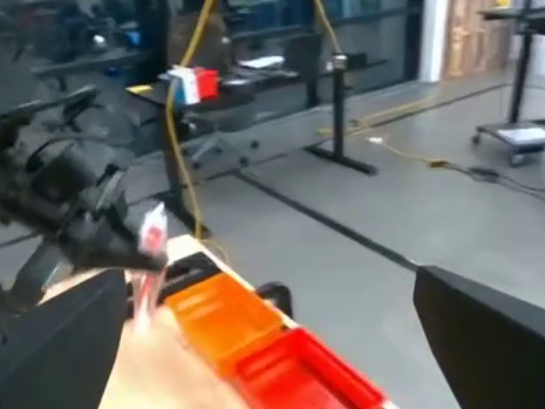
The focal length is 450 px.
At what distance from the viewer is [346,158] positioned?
11.284 ft

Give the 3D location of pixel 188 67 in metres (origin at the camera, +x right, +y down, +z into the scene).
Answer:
(-0.454, -0.738, 2.368)

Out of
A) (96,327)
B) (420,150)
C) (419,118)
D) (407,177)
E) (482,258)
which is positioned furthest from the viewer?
(419,118)

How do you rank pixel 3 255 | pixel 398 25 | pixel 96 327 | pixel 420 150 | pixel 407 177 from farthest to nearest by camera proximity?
pixel 398 25 → pixel 420 150 → pixel 407 177 → pixel 3 255 → pixel 96 327

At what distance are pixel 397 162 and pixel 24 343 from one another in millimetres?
3559

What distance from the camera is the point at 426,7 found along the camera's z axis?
519.1cm

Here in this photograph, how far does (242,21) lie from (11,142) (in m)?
4.026

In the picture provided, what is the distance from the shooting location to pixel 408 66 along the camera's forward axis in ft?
17.736

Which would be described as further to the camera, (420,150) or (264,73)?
(420,150)

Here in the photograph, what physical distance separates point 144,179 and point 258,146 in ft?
3.639

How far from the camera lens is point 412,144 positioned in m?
3.769

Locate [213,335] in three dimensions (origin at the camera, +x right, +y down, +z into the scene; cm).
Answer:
(-8.5, 18.7, 62.6)

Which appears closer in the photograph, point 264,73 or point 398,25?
point 264,73

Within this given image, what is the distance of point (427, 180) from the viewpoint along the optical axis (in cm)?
313.2

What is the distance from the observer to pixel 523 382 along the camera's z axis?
0.076 metres

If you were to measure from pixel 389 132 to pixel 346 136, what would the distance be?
39.2 cm

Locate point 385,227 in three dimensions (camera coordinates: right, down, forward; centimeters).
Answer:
(64.1, 13.0, 261.0)

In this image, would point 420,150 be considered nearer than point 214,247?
No

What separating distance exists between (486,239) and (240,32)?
274.8 centimetres

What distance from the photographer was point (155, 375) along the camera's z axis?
59.3cm

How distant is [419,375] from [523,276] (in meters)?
0.851

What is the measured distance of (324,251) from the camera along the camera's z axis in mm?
2406

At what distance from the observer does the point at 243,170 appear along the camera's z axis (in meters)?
3.496
